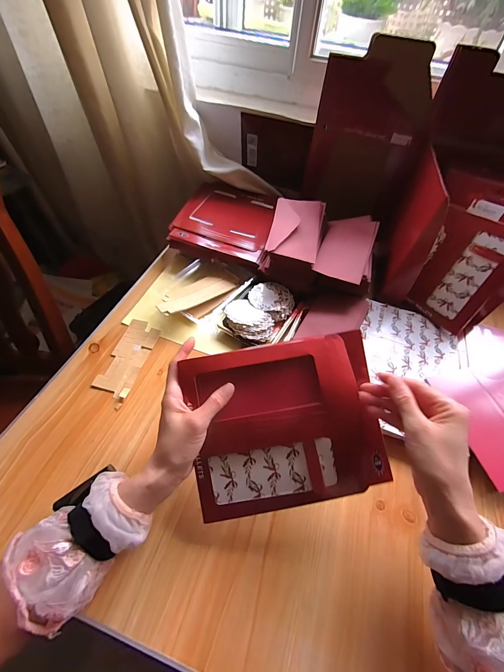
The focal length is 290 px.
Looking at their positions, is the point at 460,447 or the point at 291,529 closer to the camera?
the point at 460,447

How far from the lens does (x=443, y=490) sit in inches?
10.73

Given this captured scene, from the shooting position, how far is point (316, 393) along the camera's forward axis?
1.124 feet

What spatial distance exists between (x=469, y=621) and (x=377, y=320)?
416mm

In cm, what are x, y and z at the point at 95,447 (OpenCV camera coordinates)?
(-22.4, 15.9, 41.8)

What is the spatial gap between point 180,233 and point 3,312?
0.485 metres

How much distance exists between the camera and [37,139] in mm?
866

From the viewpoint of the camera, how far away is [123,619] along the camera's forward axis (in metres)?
0.314

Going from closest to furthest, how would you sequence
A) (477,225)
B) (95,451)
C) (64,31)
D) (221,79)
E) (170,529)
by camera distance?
(170,529)
(95,451)
(477,225)
(64,31)
(221,79)

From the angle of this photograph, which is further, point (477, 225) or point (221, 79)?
point (221, 79)

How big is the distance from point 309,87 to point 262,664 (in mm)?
965

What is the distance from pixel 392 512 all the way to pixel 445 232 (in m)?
0.484

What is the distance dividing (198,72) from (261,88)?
151 millimetres

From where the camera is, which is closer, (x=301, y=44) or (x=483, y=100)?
(x=483, y=100)

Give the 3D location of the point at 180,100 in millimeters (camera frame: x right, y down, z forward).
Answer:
(-143, -473, 589)

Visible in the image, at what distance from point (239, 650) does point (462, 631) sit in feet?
0.707

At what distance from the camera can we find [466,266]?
0.513 m

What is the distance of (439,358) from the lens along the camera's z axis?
51.6 cm

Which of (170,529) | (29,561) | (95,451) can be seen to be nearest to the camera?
(29,561)

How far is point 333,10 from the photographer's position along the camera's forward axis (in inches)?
31.85

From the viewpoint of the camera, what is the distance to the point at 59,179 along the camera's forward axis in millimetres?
945

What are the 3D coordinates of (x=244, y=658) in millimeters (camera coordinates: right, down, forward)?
(-8, 334, 303)

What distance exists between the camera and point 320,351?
1.155 feet
